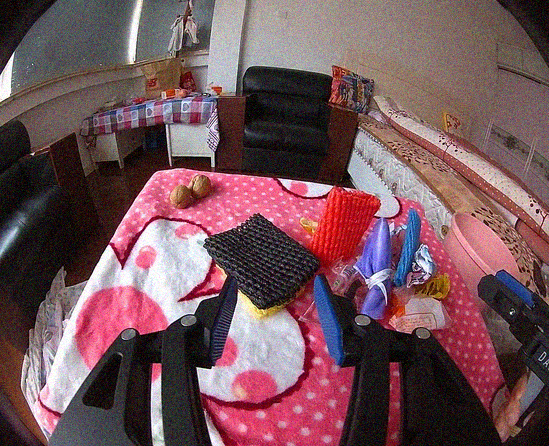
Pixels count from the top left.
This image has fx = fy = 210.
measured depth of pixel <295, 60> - 146 centimetres
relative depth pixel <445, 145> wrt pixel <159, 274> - 53 centimetres
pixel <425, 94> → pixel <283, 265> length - 237 centimetres
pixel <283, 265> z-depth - 20 centimetres
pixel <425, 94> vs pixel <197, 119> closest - pixel <197, 119>
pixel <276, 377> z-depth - 14 centimetres
